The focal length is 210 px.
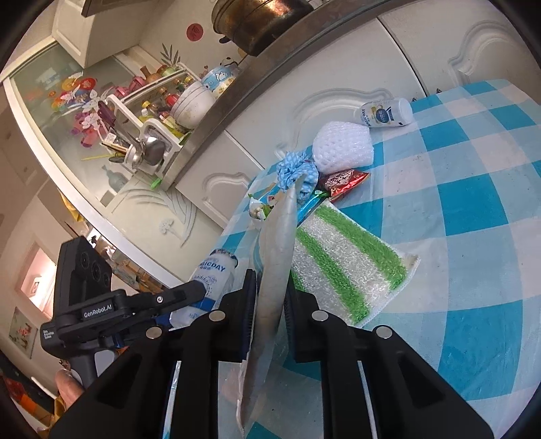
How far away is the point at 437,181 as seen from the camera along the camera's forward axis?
0.14 metres

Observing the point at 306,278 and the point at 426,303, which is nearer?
the point at 426,303

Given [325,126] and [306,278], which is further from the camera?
[325,126]

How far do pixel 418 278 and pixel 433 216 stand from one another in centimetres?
5.4

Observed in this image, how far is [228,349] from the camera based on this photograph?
6.4 centimetres

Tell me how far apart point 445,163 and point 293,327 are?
7.79 inches

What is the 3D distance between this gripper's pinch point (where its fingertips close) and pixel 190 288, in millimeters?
77

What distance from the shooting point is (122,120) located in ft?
1.65

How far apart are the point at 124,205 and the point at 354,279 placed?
845mm

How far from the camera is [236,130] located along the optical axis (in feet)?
1.46

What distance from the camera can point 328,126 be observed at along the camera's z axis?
223 millimetres

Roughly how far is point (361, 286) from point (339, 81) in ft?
1.08

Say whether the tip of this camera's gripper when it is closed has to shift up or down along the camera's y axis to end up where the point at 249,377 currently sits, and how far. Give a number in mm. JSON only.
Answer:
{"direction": "down", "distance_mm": 46}

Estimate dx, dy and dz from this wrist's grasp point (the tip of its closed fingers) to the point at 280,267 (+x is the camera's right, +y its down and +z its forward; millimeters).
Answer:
(3, -17, -37)

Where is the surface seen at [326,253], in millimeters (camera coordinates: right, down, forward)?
(42, 23, 158)

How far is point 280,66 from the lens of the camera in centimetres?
28.1

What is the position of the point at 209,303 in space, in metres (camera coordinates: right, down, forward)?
(-0.055, 0.070, 0.169)

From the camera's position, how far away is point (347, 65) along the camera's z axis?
251mm

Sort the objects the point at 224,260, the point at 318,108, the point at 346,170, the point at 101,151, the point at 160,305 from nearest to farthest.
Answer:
the point at 160,305, the point at 224,260, the point at 346,170, the point at 318,108, the point at 101,151

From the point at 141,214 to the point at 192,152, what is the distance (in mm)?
387

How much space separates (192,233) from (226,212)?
0.715 ft

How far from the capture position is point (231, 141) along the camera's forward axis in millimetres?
474

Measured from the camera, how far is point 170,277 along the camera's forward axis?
71.8 cm

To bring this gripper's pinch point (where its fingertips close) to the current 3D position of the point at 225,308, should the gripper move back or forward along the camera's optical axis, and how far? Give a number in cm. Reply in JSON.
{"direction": "back", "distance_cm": 4.2}

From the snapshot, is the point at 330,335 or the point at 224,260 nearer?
the point at 330,335

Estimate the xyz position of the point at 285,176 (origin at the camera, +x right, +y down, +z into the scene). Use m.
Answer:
(0.015, -0.051, 0.221)

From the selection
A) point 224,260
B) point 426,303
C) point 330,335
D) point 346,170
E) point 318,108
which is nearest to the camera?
point 330,335
